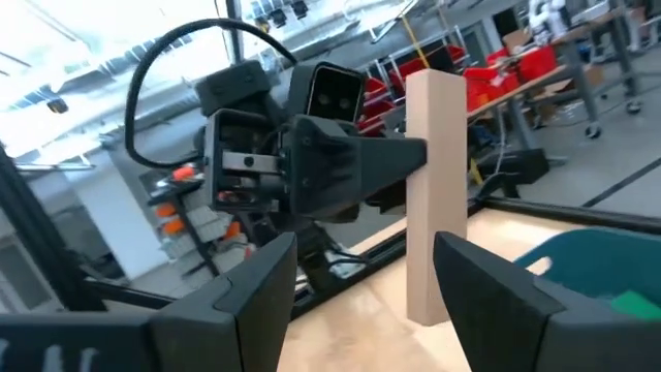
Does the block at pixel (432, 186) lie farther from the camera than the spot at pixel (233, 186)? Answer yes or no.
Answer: no
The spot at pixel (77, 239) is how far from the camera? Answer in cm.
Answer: 471.3 centimetres
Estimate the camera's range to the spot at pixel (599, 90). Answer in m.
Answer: 3.191 metres
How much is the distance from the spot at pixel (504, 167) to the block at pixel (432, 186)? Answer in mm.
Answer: 3088 millimetres
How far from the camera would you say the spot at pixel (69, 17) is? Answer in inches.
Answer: 127.2 inches
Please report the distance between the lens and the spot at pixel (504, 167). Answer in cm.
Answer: 287.7 centimetres
